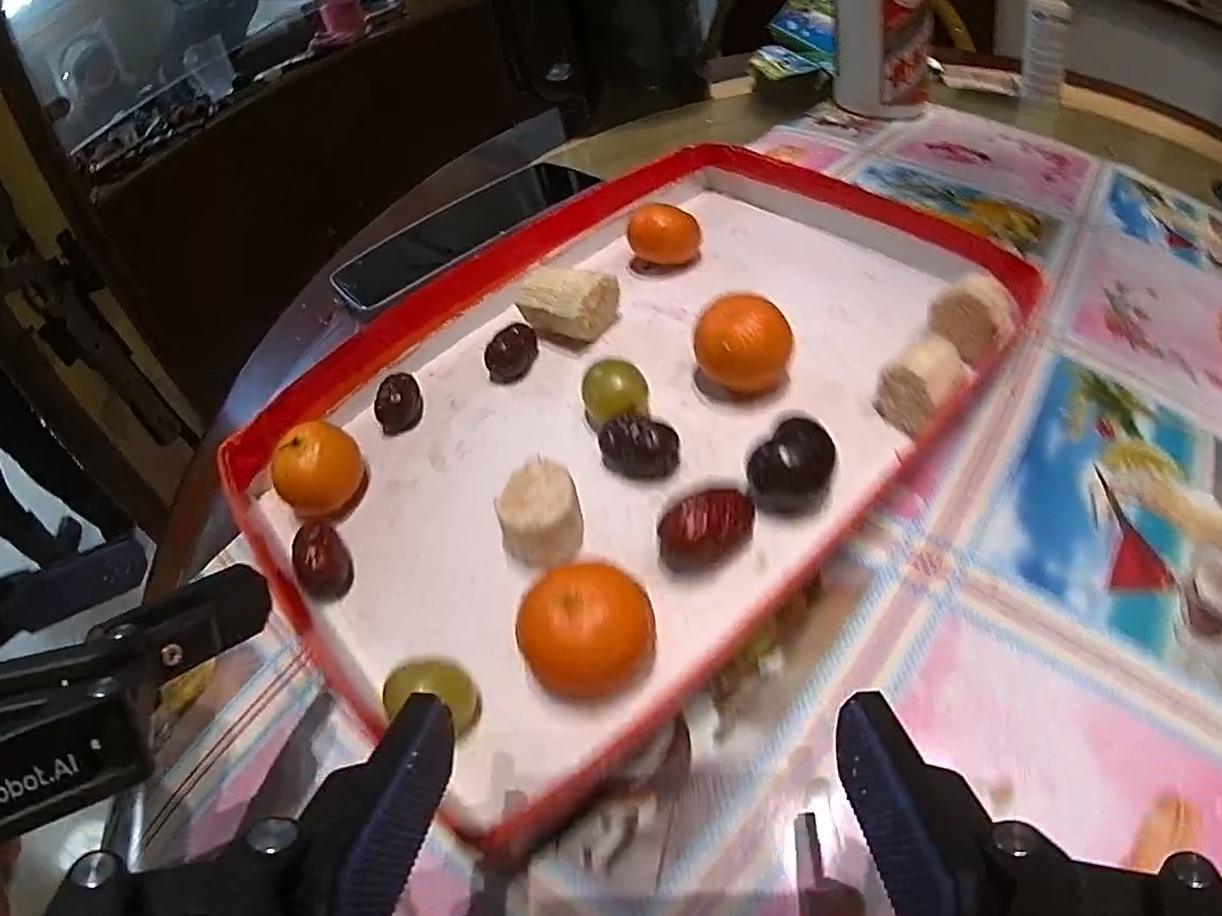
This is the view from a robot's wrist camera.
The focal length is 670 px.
If the photo were cut vertically halfway between the orange at pixel (x=585, y=624) and the white bottle at pixel (x=899, y=36), would the white bottle at pixel (x=899, y=36) be on the left or right piece? right
Which way would a fan aimed from the white bottle at pixel (x=899, y=36) at the orange at pixel (x=585, y=624) push the air, right or left as seen by the camera? left
After mirroring the image left-to-right, which would appear higher, the orange at pixel (x=585, y=624) or the white bottle at pixel (x=899, y=36)? the white bottle
